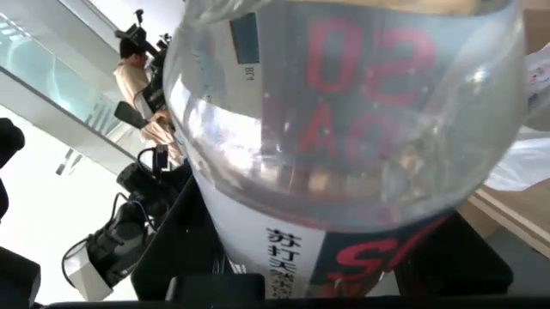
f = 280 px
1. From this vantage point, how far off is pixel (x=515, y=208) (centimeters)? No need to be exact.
50
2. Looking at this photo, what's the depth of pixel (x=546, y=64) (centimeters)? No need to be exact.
52
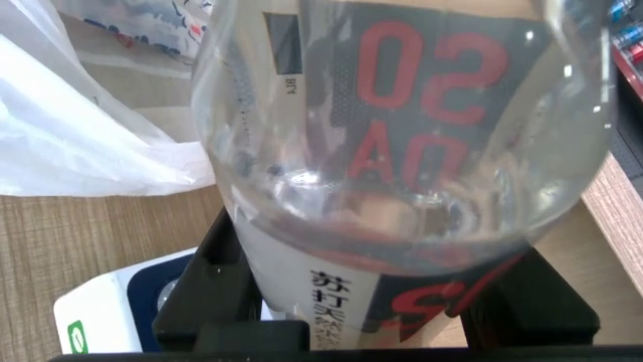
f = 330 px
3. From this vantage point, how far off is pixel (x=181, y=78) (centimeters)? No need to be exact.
31
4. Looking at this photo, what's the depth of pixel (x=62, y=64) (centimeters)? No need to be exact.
15
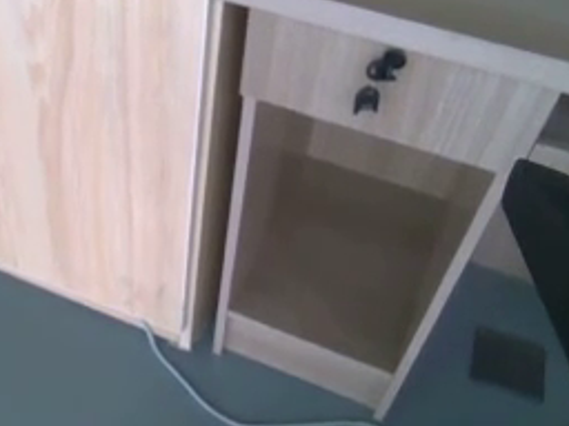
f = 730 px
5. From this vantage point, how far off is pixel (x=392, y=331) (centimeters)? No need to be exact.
107
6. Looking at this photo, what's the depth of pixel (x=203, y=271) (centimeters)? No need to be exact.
97
